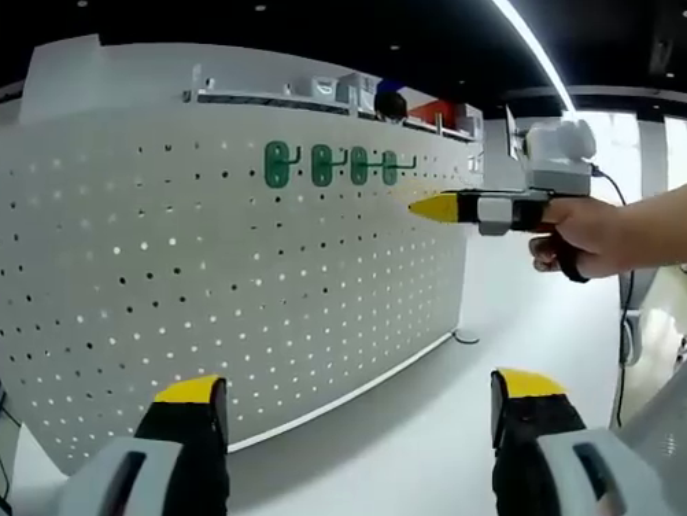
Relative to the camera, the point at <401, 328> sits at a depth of 431 millimeters.
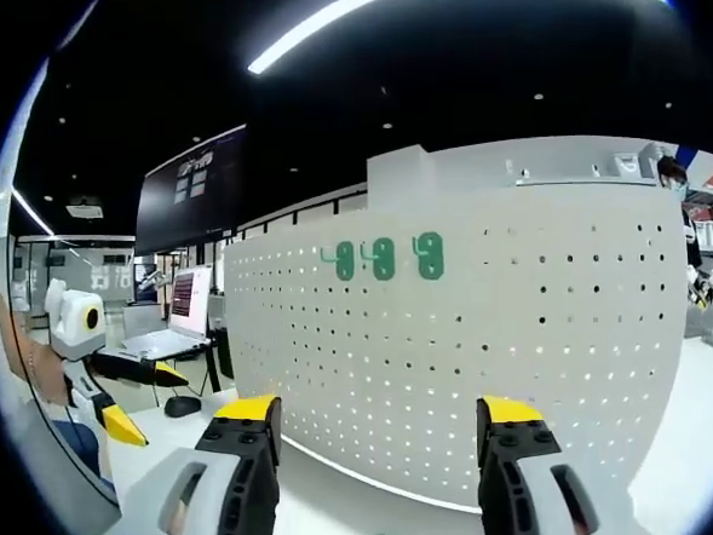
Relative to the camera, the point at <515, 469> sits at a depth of 46 millimeters.
